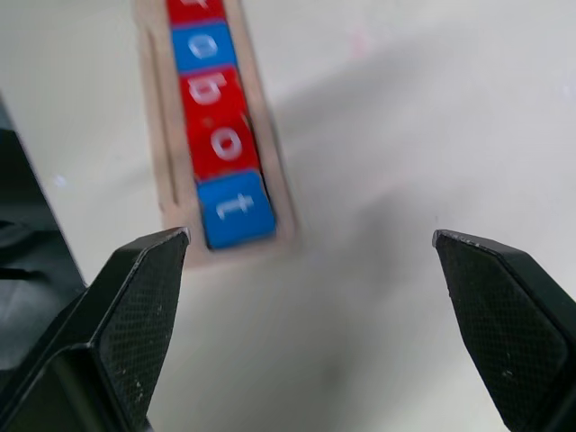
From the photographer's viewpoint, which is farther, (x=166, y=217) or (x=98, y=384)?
(x=166, y=217)

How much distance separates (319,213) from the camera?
173mm

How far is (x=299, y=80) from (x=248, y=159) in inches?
2.26

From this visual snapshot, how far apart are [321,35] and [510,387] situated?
195 mm

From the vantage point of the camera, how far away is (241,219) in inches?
6.50

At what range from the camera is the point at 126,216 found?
6.72 inches

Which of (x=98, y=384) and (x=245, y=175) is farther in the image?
(x=245, y=175)

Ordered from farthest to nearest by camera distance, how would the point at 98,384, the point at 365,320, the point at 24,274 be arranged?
the point at 24,274, the point at 365,320, the point at 98,384

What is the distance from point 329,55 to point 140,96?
0.350ft

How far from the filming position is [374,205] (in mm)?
176

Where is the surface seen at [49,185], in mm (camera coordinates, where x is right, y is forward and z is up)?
(-117, 175, 15)

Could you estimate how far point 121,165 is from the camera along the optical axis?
178 mm

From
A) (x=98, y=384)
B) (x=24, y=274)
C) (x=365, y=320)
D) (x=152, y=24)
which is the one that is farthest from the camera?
(x=24, y=274)

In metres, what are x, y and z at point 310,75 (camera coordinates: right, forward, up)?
(0.015, 0.197, 0.078)

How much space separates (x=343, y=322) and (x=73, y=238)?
0.432ft

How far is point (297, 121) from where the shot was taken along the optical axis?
7.36 inches

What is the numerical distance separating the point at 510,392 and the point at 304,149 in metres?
0.137

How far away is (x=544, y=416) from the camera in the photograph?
61 millimetres

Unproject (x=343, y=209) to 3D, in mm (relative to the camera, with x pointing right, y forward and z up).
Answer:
(29, 175, 3)

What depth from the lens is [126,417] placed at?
0.063m

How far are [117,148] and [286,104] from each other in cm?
9.0

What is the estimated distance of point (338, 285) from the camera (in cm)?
16.4
